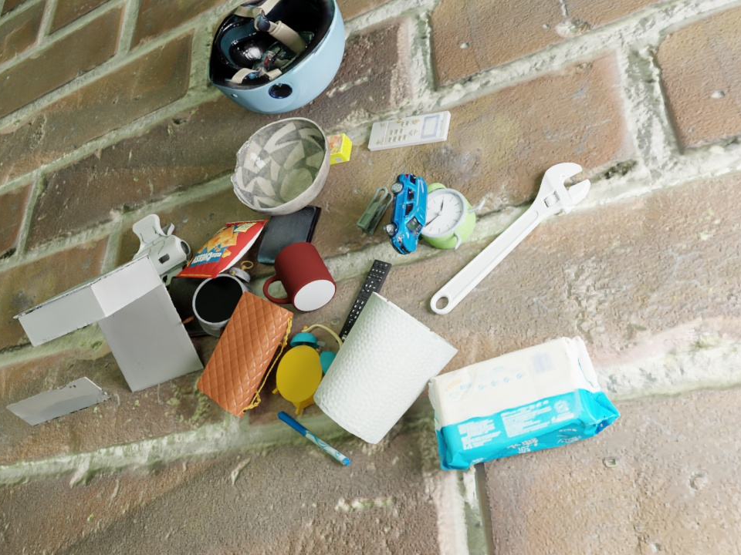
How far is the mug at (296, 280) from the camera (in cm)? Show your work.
Edge pixels: (262, 286), (336, 286)
Real size ≈ 11.3 cm
Apparent size = 336 - 262 = 74 px
Focal length ≈ 710 px
Depth = focal length * real size / apparent size = 710 * 11.3 / 74 = 108.4 cm
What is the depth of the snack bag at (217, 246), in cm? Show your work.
Edge pixels: (176, 276), (266, 220)
Real size ≈ 18.3 cm
Apparent size = sqrt((266 - 176)^2 + (276 - 220)^2) = 106 px
Depth = focal length * real size / apparent size = 710 * 18.3 / 106 = 122.6 cm
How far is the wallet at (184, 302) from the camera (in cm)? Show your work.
Edge pixels: (190, 278), (193, 338)
Real size ≈ 10.6 cm
Apparent size = sqrt((193 - 190)^2 + (338 - 278)^2) = 60 px
Depth = focal length * real size / apparent size = 710 * 10.6 / 60 = 125.4 cm
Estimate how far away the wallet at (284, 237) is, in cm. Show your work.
Edge pixels: (258, 249), (321, 211)
Real size ≈ 12.2 cm
Apparent size = sqrt((321 - 258)^2 + (249 - 211)^2) = 74 px
Depth = focal length * real size / apparent size = 710 * 12.2 / 74 = 117.1 cm
